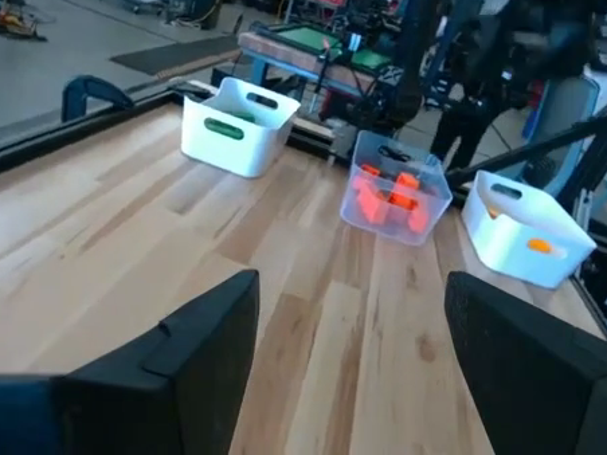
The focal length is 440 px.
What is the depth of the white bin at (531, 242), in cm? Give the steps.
Real span ~ 18.6 cm
Edges: (464, 210), (586, 256)
Span in the image = sqrt((586 - 464)**2 + (256 - 210)**2) = 130 px
Depth = focal length * real span / span in the image = 440 * 18.6 / 130 = 63.0 cm
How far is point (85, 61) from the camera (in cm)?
332.5
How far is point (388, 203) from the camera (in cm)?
57.3
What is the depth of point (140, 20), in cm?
460.8
